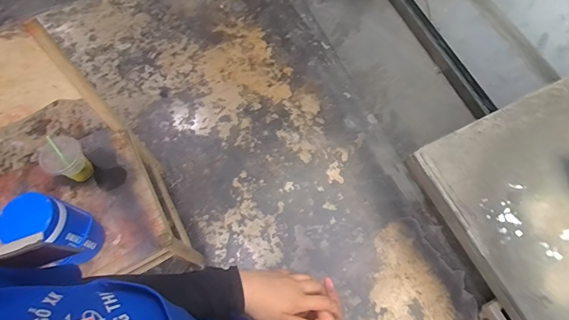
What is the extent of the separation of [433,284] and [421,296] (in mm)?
69

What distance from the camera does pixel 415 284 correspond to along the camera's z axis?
1.47 meters

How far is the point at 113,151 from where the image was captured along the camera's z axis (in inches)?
47.11

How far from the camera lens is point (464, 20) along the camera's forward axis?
1934 mm

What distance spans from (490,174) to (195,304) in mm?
1063

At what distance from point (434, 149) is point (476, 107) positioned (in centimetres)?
65.8

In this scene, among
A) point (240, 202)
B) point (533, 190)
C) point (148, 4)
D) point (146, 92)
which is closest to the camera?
point (533, 190)

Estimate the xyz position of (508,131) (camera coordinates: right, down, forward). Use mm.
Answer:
(747, -94, 1241)

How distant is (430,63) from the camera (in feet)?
6.08

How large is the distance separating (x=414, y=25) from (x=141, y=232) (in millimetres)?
1635

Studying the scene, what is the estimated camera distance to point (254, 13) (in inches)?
78.81

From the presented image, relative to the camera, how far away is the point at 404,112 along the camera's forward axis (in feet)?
5.77

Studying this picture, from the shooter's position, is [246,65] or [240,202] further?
[246,65]

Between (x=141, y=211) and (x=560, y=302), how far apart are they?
122.0cm

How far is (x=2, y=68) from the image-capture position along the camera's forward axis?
3.024ft

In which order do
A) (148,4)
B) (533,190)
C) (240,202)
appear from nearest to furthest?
(533,190)
(240,202)
(148,4)

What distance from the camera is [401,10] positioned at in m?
1.94

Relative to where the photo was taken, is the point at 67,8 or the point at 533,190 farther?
the point at 67,8

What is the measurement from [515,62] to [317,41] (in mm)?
957

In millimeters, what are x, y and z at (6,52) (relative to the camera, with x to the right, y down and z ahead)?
(-668, -258, 894)

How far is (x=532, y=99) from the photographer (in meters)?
1.29

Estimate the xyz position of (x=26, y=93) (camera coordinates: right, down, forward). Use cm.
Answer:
(-69.5, -18.0, 100.2)

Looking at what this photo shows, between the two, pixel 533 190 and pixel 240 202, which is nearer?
pixel 533 190
